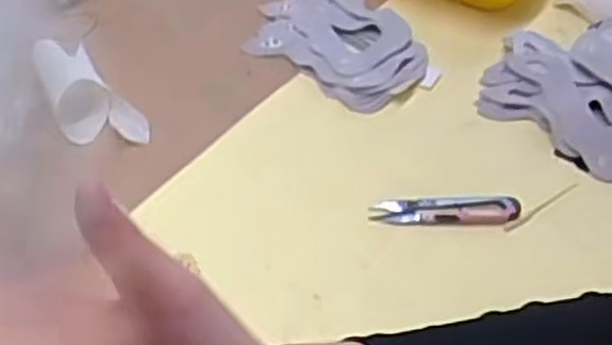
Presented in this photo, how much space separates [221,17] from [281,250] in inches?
9.62

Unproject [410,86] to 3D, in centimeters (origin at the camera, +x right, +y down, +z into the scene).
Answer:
(8.1, -6.7, 64.2)

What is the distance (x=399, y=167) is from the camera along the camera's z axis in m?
0.60

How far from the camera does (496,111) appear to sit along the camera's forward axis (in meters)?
0.63

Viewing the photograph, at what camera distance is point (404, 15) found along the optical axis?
683mm

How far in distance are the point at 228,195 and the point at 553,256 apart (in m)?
0.23

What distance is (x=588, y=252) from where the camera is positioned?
1.831ft

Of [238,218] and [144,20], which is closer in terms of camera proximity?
[238,218]

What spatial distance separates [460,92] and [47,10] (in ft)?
1.20

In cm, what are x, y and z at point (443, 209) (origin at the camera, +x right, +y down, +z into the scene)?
(9.5, 2.6, 57.4)

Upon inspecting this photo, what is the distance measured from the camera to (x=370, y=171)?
598 mm

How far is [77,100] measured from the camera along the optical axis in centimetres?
61.7

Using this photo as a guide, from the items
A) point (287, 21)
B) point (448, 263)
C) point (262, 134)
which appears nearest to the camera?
point (448, 263)

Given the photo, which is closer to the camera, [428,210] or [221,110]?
[428,210]

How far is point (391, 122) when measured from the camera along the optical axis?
628 mm

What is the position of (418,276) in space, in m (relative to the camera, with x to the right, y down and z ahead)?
(0.075, 0.070, 0.547)

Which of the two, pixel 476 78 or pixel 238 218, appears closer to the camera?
pixel 238 218

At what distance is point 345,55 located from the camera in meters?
0.65

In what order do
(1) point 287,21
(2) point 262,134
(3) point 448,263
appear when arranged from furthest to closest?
(1) point 287,21 > (2) point 262,134 > (3) point 448,263

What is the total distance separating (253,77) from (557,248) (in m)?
0.27

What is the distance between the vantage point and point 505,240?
1.845ft

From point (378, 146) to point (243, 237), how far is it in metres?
0.13

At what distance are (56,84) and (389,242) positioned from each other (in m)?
0.29
